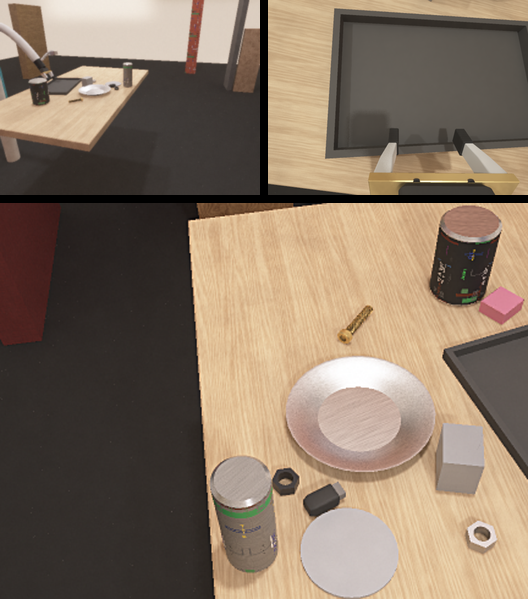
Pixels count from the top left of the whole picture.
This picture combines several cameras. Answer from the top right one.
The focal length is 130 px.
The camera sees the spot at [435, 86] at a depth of 0.17 metres.
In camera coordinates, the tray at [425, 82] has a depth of 0.17 metres.
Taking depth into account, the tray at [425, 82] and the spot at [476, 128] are 0.09 metres apart.
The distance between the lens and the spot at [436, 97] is 0.17 metres.
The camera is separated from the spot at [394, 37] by 0.18 metres.
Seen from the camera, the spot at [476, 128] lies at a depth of 0.17 metres.
